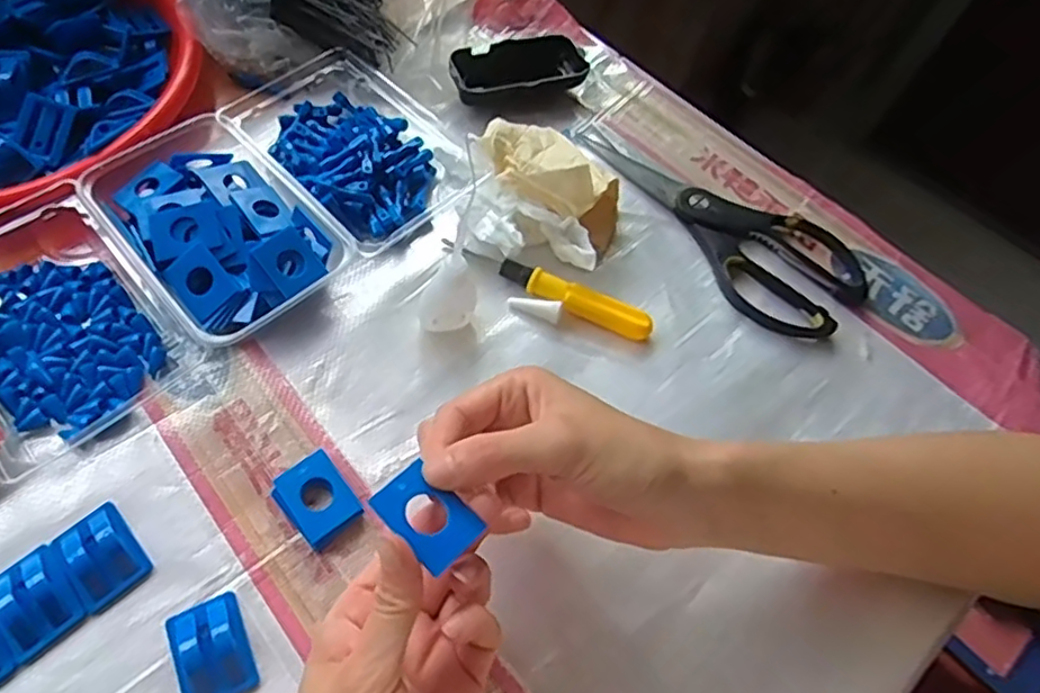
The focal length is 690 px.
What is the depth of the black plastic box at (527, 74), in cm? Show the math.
Opposite edges: (453, 81), (584, 55)
Actual size parallel to the image plane ~ 10.7 cm
Size in the image = sqrt((584 - 453)**2 + (81 - 55)**2) = 134 px
Depth = focal length * actual size / size in the image = 690 * 10.7 / 134 = 55.1 cm
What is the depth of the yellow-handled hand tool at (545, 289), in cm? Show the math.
Opposite edges: (460, 248), (651, 331)
Actual size parallel to the image plane ~ 13.5 cm
Size in the image = sqrt((651 - 460)**2 + (331 - 248)**2) = 208 px
Depth = focal length * actual size / size in the image = 690 * 13.5 / 208 = 44.8 cm
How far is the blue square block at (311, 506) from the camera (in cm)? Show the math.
Opposite edges: (292, 466), (342, 532)
Actual size parallel to the image plane ~ 4.4 cm
Size in the image = sqrt((342 - 292)**2 + (532 - 466)**2) = 83 px
Depth = focal length * actual size / size in the image = 690 * 4.4 / 83 = 36.6 cm
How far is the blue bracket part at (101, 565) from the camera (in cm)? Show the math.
Opposite edges: (77, 523), (124, 594)
Actual size parallel to the image plane ~ 4.3 cm
Size in the image = sqrt((124 - 77)**2 + (594 - 523)**2) = 85 px
Depth = focal length * actual size / size in the image = 690 * 4.3 / 85 = 34.9 cm
